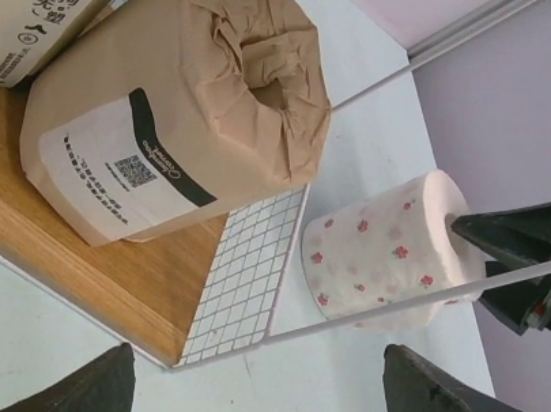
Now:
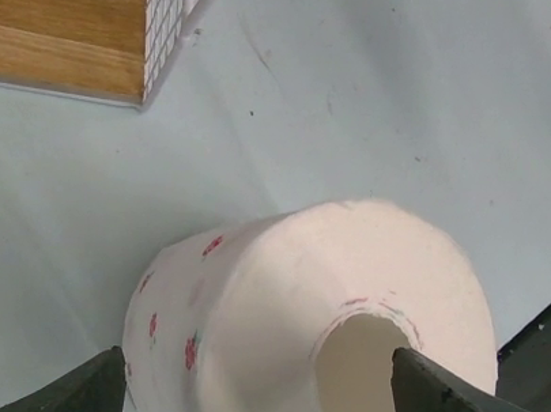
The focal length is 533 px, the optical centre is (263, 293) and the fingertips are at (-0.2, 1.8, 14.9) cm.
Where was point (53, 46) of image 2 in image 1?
[136, 306]
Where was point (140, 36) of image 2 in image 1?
[189, 322]
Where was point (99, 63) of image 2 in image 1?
[160, 329]
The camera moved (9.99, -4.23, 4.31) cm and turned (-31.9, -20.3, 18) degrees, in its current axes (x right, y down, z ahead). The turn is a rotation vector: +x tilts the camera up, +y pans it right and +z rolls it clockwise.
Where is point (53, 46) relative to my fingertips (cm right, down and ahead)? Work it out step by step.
Same point in image 1: (136, 306)
Lens distortion: small
Without the rotation = (136, 306) rotated by (31.9, 20.3, -18) degrees = (285, -1)
Shift in x = 285 − 53 = 232 px
Pixels from centre = 285 − 263 = 22 px
Depth = (focal length × move right − pixels from centre × move ahead) / shift = (533 × 9.99 − 22 × 4.31) / 232 = (5324.67 − 94.82) / 232 = 5229.85 / 232 = 22.5 cm
Right of the camera = (x − centre x) × depth / focal length = (53 − 263) × 22.5 / 533 = -8.9 cm
Down from the camera = (y − centre y) × depth / focal length = (46 − 293) × 22.5 / 533 = -10.4 cm
From the fingertips = (right, down, depth) − fingertips = (-8.9, -10.4, 22.5) − (-0.2, 1.8, 14.9) = (-8.7, -12.2, 7.6) cm
Is that point where the fingertips would close? no
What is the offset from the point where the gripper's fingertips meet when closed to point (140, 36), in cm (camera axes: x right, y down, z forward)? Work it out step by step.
Same point in image 1: (189, 322)
Lens distortion: small
Without the rotation = (189, 322) rotated by (31.9, 20.3, -18) degrees = (346, -7)
Shift in x = 346 − 140 = 206 px
Pixels from centre = 346 − 263 = 83 px
Depth = (focal length × move right − pixels from centre × move ahead) / shift = (533 × 9.99 − 83 × 4.31) / 206 = (5324.67 − 357.73) / 206 = 4966.94 / 206 = 24.1 cm
Right of the camera ≈ -5.6 cm
Down from the camera ≈ -11.8 cm
From the fingertips = (right, down, depth) − fingertips = (-5.6, -11.8, 24.1) − (-0.2, 1.8, 14.9) = (-5.4, -13.6, 9.2) cm
Is that point where the fingertips would close? no
